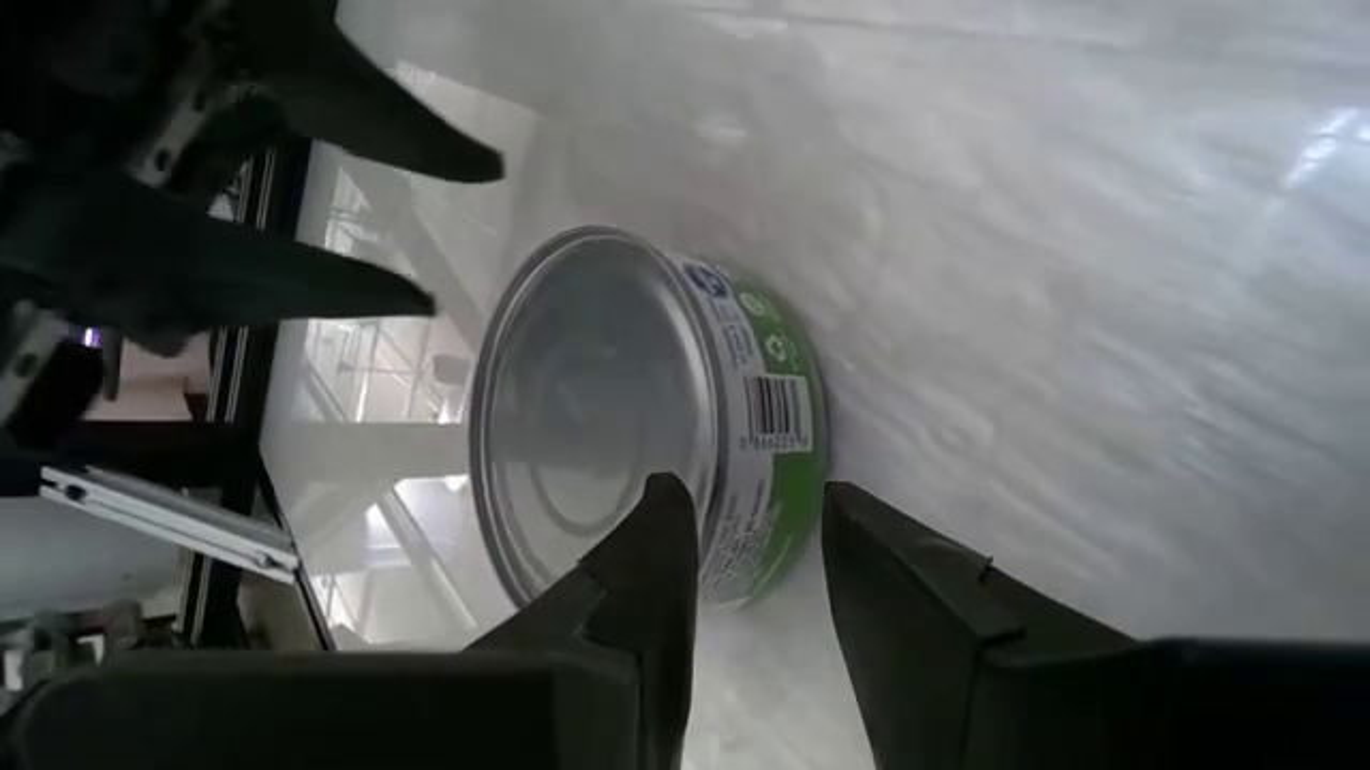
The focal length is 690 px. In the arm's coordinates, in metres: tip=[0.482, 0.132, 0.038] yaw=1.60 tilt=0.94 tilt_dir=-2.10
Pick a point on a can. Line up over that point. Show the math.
Can: pixel (645, 375)
Going straight down, the gripper lands at: (886, 492)
Error right in the image ≈ -0.023 m
Error up in the image ≈ 0.022 m
Image right, in the arm's axes = (cos(yaw), sin(yaw)) = (cos(1.60), sin(1.60)) = (-0.029, 1.000)
Image up, in the arm's axes = (-sin(yaw), cos(yaw)) = (-1.000, -0.029)
Move = error right * image right + error up * image up = -0.023 * (-0.029, 1.000) + 0.022 * (-1.000, -0.029) = (-0.021, -0.024) m
Goal = tip + move = (0.482, 0.132) + (-0.021, -0.024) = (0.461, 0.108) m
Distance to move = sqrt((-0.021)^2 + (-0.024)^2) = 0.032 m
Lined up before the move (within 0.02 m)? 0.032 >= 0.02, so no
